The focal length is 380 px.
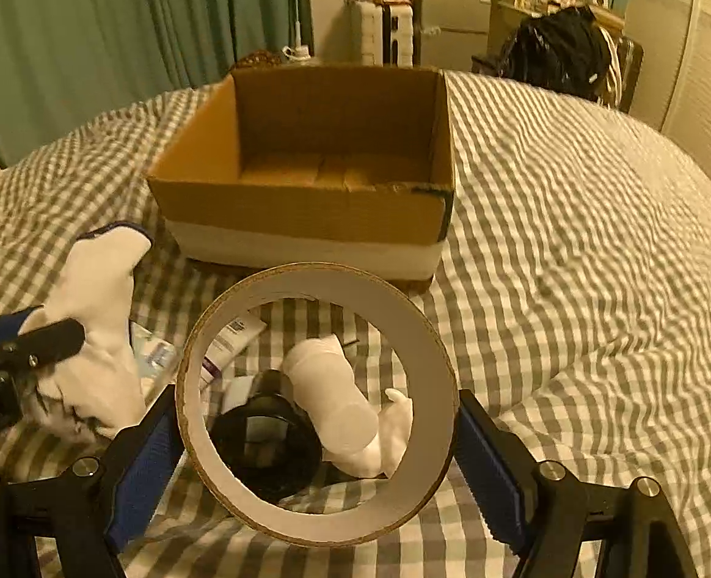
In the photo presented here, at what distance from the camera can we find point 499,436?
0.087 m

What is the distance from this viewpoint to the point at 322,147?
1.348 ft

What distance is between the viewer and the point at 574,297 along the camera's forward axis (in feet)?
0.968

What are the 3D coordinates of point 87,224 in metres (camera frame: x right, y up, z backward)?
(-0.263, 0.066, -0.303)

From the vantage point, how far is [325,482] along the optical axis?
0.210m

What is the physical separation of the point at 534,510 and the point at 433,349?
2.39 inches

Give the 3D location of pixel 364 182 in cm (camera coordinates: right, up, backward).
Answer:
(1.0, 11.1, -38.6)

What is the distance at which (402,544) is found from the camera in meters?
0.146

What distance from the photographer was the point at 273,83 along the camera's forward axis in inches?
13.75

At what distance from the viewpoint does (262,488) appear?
19.6 cm

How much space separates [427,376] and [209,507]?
0.167m

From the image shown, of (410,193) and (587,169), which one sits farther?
(587,169)

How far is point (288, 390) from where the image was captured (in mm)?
228

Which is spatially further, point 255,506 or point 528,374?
point 528,374

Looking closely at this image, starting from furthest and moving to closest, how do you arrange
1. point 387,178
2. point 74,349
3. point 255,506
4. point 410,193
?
point 387,178
point 410,193
point 74,349
point 255,506

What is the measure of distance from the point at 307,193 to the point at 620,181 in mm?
460

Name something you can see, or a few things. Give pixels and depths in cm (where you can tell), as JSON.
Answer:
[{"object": "white tube", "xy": [229, 343], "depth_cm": 26.6}, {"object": "white rolled cloth", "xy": [338, 404]}, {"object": "wide cardboard tape roll", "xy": [320, 520], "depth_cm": 10.3}, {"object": "open cardboard box", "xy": [308, 216], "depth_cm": 24.5}, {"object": "bed cover", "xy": [594, 307], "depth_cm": 28.9}]

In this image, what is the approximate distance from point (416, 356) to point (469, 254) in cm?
22.7
